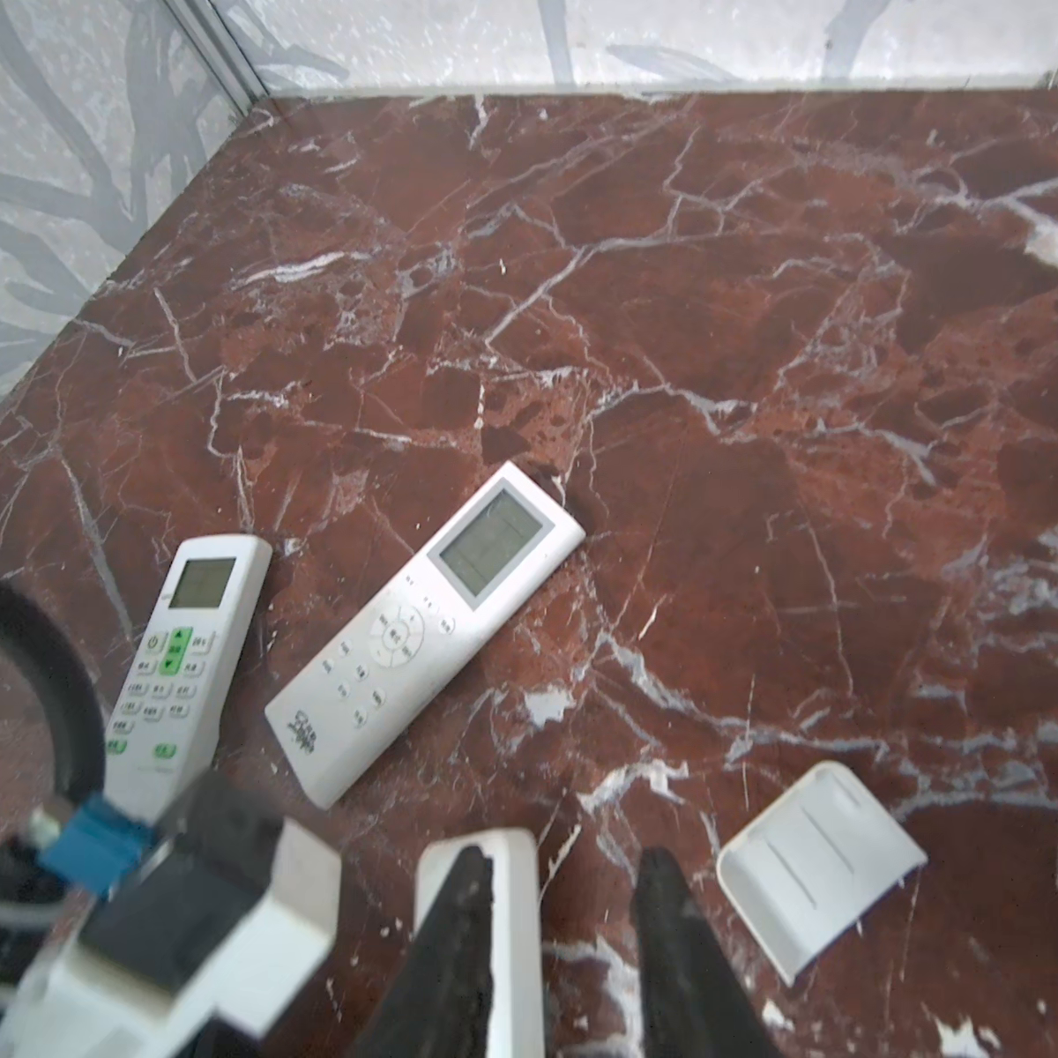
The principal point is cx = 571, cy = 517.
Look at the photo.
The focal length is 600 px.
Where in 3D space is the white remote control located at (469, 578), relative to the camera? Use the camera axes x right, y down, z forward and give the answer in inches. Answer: (-1.5, 0.7, 10.4)
